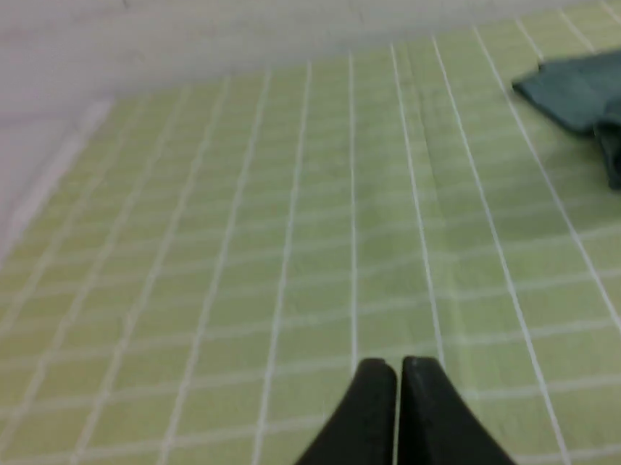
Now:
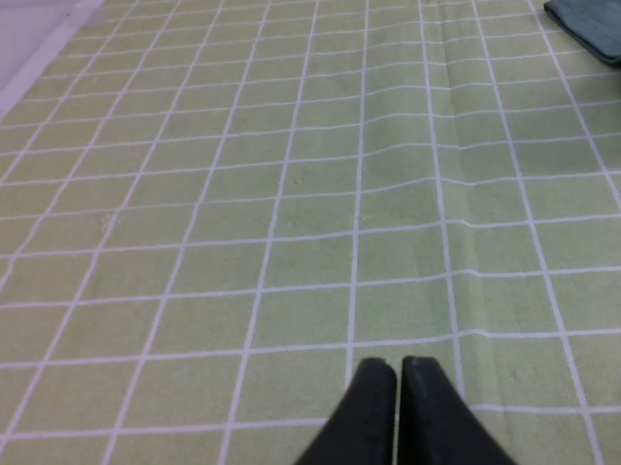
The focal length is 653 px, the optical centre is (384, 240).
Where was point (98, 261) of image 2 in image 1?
[121, 357]
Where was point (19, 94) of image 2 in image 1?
[38, 206]
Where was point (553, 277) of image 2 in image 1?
[533, 337]
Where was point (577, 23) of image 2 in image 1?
[544, 99]
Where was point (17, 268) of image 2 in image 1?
[48, 370]
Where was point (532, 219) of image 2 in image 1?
[512, 285]
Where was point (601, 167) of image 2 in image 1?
[571, 231]
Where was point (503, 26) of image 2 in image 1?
[475, 106]
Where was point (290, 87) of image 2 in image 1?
[285, 179]
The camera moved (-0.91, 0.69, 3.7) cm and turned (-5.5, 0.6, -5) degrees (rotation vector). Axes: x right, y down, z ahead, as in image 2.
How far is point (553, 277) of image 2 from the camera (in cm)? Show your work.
Same point in image 1: (533, 337)
Lens distortion: small
Without the rotation = (533, 337) rotated by (5.5, -0.6, 5) degrees = (518, 286)
Parallax in x = 518 - 553 = -35 px
Pixels from centre = 518 - 384 = 134 px
Depth = (focal length × move right - pixels from centre × move ahead) / parallax = (653 × (-0.91) - 134 × 3.7) / (-35) = (-594.23 - 495.8) / (-35) = -1090.03 / (-35) = 31.1 cm
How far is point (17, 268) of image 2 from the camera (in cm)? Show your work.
Same point in image 1: (48, 370)
Lens distortion: small
Without the rotation = (48, 370) rotated by (5.5, -0.6, 5) degrees = (36, 277)
Parallax in x = 36 - 17 = 19 px
Pixels from centre = 36 - 384 = -348 px
Depth = (focal length × move right - pixels from centre × move ahead) / parallax = (653 × (-0.91) - (-348) × 3.7) / 19 = (-594.23 - (-1287.6)) / 19 = 693.37 / 19 = 36.5 cm
